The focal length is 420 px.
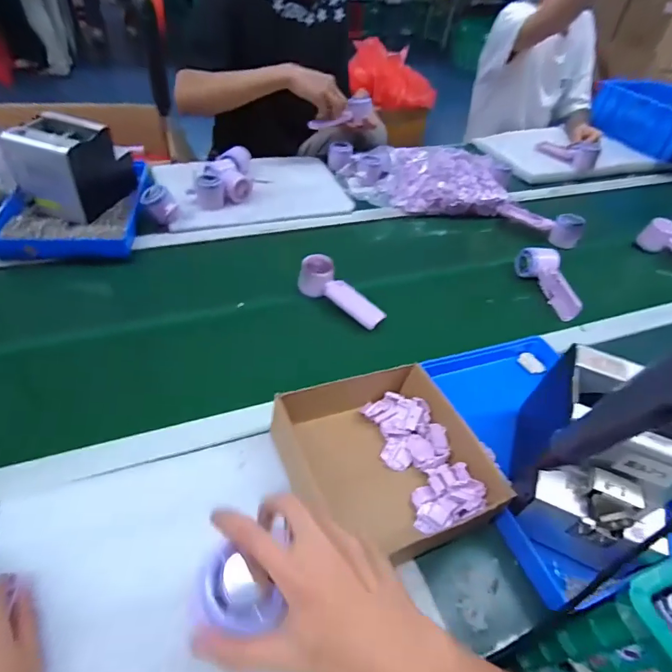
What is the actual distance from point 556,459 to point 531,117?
1.202 metres

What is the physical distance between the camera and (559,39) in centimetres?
121.4

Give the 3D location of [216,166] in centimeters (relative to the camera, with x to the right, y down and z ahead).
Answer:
(-25.7, -35.7, 89.4)

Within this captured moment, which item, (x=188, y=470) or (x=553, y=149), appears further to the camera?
(x=553, y=149)

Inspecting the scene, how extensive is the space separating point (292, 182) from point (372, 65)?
34.23 inches

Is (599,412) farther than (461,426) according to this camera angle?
No

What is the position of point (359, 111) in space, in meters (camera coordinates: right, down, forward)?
(0.052, -0.530, 1.026)

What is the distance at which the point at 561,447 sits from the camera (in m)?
0.374

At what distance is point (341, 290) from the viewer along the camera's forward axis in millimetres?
691

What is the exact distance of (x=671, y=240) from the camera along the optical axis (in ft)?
3.085

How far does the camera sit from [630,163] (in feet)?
3.963

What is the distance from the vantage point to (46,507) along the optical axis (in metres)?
0.409

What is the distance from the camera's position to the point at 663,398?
284 millimetres

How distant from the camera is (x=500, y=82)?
1233mm

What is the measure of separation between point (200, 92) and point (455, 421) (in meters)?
0.911

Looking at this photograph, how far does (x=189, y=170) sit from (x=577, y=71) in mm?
1172

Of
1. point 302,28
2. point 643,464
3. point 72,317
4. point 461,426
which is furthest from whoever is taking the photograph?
point 302,28

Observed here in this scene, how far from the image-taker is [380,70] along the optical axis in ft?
4.962

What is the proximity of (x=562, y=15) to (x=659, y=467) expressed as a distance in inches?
41.60

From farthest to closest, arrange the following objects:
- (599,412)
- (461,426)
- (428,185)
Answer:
(428,185) > (461,426) > (599,412)

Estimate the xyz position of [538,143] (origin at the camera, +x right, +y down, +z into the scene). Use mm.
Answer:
(545, -519, 1200)

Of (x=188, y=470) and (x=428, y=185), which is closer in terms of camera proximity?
(x=188, y=470)

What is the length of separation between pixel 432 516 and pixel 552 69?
133.2cm
